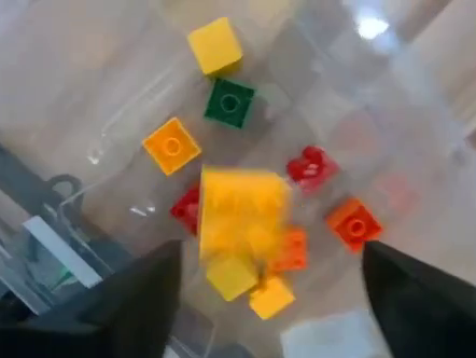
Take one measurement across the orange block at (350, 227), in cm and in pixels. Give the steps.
True span ≈ 3.1 cm
Endpoints: (340, 237), (369, 211)
Span in pixels = √((369 − 340)² + (237 − 211)²) = 39 px
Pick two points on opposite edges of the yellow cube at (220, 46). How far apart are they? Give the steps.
True span ≈ 3.0 cm
Endpoints: (196, 59), (236, 39)
Span in pixels = √((236 − 196)² + (59 − 39)²) = 45 px
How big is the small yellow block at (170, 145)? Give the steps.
True span ≈ 3.2 cm
Endpoints: (158, 129), (184, 164)
Span in pixels = √((184 − 158)² + (164 − 129)²) = 44 px
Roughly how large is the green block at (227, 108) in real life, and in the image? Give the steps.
True span ≈ 3.0 cm
Endpoints: (223, 122), (236, 83)
Span in pixels = √((236 − 223)² + (122 − 83)²) = 41 px
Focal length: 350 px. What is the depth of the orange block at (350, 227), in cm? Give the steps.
Depth = focal length × true span ÷ span in pixels = 350 × 3.1 ÷ 39 = 27.8 cm
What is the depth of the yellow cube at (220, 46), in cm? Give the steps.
Depth = focal length × true span ÷ span in pixels = 350 × 3.0 ÷ 45 = 23.3 cm
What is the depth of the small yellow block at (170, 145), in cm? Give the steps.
Depth = focal length × true span ÷ span in pixels = 350 × 3.2 ÷ 44 = 25.5 cm
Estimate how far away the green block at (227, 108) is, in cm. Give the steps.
Depth = focal length × true span ÷ span in pixels = 350 × 3.0 ÷ 41 = 25.6 cm
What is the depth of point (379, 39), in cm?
26.7
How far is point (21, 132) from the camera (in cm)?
28.5
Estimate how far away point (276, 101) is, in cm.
27.8
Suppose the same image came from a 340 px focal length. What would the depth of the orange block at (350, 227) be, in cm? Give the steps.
Depth = focal length × true span ÷ span in pixels = 340 × 3.1 ÷ 39 = 27.0 cm
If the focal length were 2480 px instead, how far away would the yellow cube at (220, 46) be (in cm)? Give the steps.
Depth = focal length × true span ÷ span in pixels = 2480 × 3.0 ÷ 45 = 165.3 cm
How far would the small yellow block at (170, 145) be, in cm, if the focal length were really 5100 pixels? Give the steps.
Depth = focal length × true span ÷ span in pixels = 5100 × 3.2 ÷ 44 = 370.9 cm
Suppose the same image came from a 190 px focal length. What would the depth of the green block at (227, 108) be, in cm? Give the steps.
Depth = focal length × true span ÷ span in pixels = 190 × 3.0 ÷ 41 = 13.9 cm
